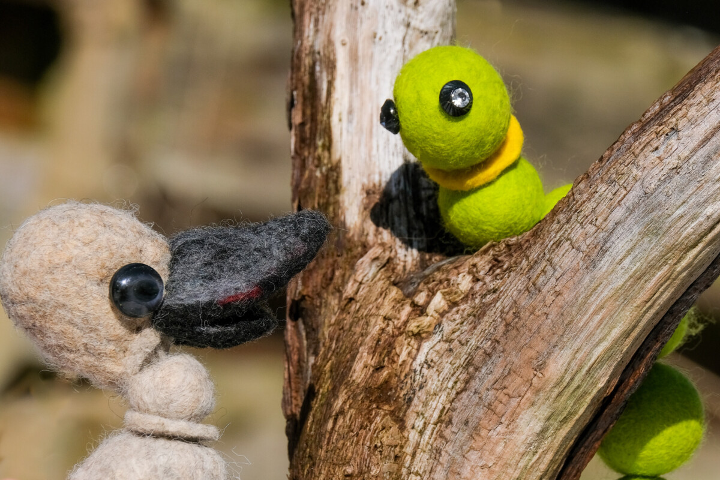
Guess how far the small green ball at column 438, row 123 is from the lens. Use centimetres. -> Close to 17.6 cm.
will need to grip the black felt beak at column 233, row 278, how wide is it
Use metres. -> I'd put it at 0.025 m.
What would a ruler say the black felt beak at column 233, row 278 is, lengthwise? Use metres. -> I'd put the black felt beak at column 233, row 278 at 0.040 m.
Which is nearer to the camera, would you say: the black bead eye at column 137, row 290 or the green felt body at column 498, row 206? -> The black bead eye, I think.
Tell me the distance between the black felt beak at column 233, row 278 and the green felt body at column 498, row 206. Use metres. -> Around 0.063 m.
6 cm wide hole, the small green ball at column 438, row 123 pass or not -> yes
